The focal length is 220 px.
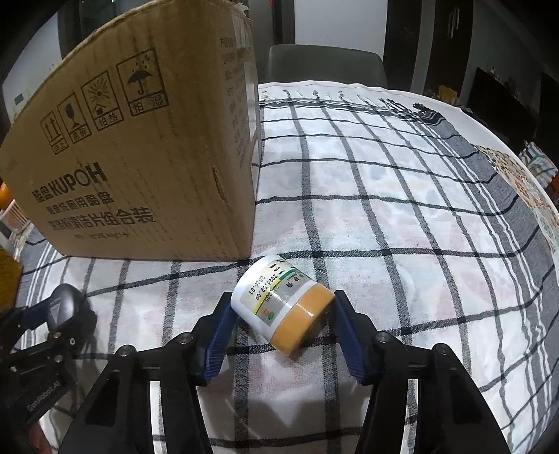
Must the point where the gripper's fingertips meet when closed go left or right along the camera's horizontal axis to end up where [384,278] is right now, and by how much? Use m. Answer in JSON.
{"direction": "right", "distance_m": 0.068}

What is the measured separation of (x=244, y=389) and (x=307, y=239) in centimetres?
10.9

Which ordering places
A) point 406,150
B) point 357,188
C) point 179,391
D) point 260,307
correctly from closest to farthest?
point 179,391
point 260,307
point 357,188
point 406,150

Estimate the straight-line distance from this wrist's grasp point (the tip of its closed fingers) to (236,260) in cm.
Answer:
4.4

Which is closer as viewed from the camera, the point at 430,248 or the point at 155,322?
the point at 155,322

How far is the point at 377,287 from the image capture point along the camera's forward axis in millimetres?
131

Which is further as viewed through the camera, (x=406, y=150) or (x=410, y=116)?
(x=410, y=116)

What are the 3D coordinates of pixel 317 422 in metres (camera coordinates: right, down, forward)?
(0.019, 0.099, 0.085)

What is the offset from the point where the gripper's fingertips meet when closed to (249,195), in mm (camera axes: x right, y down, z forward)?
(-23, -66, 7)

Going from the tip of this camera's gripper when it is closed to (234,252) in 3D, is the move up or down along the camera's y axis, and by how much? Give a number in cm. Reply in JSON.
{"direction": "up", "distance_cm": 2.9}

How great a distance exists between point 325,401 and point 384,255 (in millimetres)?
106

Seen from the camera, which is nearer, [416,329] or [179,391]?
[179,391]

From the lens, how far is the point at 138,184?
82 mm

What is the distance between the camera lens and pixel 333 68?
1.475ft

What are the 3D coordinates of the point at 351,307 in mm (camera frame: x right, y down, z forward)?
(32, 31, 94)

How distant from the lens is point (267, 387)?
98 mm

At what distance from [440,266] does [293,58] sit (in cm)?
60.1

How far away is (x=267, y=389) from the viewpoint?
0.321 feet

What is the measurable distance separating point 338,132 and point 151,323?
0.290 meters

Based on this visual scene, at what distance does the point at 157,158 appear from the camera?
0.238 ft

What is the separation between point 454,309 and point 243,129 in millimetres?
187

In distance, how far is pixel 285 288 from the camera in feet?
0.298

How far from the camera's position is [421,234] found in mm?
154

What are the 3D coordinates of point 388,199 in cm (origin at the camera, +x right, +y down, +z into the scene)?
(9.7, -3.8, 17.8)

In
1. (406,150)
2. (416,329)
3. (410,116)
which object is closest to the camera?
(416,329)

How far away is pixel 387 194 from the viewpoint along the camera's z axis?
182 mm

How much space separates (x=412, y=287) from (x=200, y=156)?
149 millimetres
